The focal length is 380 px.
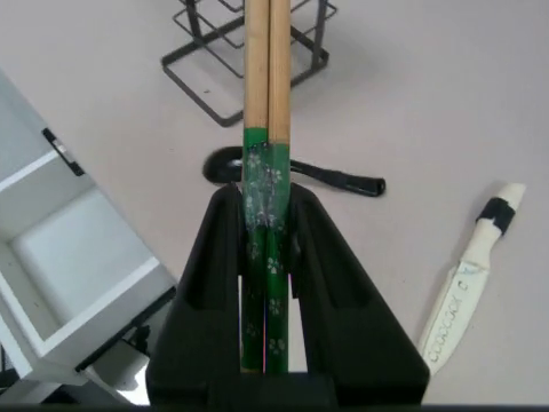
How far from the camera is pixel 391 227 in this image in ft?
1.140

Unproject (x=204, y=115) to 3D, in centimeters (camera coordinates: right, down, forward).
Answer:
(-7.6, -9.6, 38.8)

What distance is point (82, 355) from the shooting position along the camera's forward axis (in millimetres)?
614

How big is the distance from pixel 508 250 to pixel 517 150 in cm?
12.2

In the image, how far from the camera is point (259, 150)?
10.8cm

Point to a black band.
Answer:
[498,213]

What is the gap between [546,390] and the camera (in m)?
0.296

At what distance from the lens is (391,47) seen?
0.471 metres

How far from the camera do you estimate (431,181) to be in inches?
14.85

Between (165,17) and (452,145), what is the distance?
0.373 metres

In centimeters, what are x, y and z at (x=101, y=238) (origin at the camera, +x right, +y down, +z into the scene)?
(-36.0, 6.8, 73.4)

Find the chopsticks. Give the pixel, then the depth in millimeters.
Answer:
(259, 69), 109 millimeters

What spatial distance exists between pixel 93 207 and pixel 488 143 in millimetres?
711

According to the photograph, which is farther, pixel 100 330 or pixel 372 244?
pixel 100 330

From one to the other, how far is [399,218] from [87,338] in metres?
0.522

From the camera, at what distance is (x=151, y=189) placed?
33.9 cm

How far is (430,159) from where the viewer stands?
390 millimetres

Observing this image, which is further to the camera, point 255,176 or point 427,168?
point 427,168
